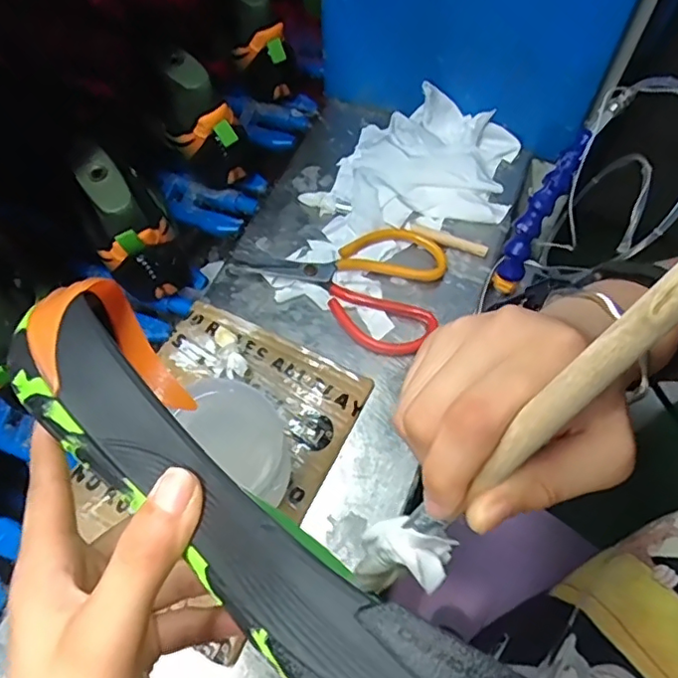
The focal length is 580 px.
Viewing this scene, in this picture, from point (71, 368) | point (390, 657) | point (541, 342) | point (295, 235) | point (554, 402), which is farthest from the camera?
point (295, 235)

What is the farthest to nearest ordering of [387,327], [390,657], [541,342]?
[387,327] → [541,342] → [390,657]

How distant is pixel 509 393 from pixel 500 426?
11 mm

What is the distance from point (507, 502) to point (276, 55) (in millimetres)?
592

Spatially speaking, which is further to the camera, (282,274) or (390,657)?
(282,274)

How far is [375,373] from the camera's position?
0.494 meters

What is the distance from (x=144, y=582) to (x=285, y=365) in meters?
0.322

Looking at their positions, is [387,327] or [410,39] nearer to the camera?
[387,327]

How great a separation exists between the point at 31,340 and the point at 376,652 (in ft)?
0.522

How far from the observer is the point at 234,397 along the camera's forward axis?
1.339 feet

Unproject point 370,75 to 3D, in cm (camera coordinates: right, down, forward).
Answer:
(3.5, -29.4, 64.4)

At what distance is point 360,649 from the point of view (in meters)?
0.141

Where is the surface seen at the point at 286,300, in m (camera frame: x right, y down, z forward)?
(-0.048, -0.035, 0.531)

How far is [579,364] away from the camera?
15.3 centimetres

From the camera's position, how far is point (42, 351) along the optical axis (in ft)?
0.677

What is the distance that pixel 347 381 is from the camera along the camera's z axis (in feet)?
1.582

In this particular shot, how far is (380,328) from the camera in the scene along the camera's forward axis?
0.517 m

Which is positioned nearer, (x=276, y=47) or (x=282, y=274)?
(x=282, y=274)

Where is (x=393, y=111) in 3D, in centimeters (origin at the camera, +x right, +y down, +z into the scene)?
(6.0, -25.1, 63.8)

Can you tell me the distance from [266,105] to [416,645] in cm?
68.5

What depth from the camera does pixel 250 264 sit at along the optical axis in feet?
1.791

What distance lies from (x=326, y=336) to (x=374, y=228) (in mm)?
123

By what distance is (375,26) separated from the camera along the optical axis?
597 mm
